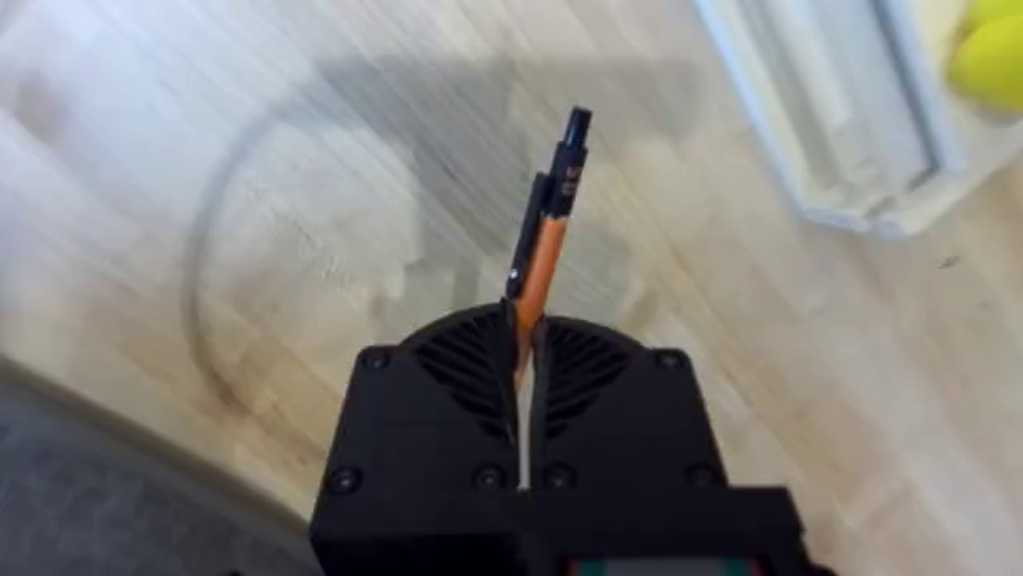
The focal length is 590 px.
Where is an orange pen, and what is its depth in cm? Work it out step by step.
Position in the image: (552, 199)
Edge pixels: (519, 239), (559, 250)
Apparent size = √((559 - 519)² + (250 - 239)²) = 41 px
Actual size ≈ 1.3 cm
Depth = focal length × actual size / apparent size = 590 × 1.3 / 41 = 18.7 cm
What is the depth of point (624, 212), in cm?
26.2
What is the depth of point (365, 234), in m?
0.24
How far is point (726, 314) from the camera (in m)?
0.29
